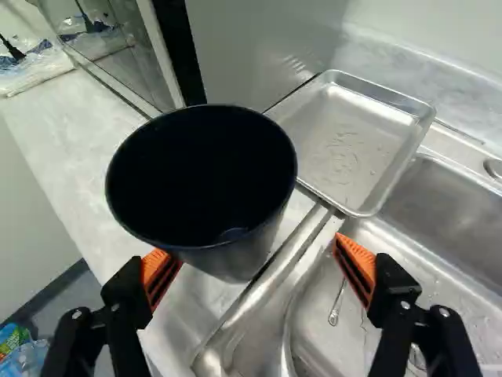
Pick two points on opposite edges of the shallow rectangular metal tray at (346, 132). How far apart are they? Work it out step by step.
Physical span ≈ 23.8 cm
Opposite edges: (288, 96), (404, 169)
Span in pixels = √((404 - 288)² + (169 - 96)²) = 137 px
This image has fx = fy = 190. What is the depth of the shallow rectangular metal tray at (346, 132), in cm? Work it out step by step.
Depth = focal length · physical span / span in pixels = 190 · 23.8 / 137 = 33.0 cm
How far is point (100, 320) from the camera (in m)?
0.100
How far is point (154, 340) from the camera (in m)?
0.183
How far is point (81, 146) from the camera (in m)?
0.318
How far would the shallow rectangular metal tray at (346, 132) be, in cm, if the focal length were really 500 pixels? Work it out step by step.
Depth = focal length · physical span / span in pixels = 500 · 23.8 / 137 = 86.9 cm
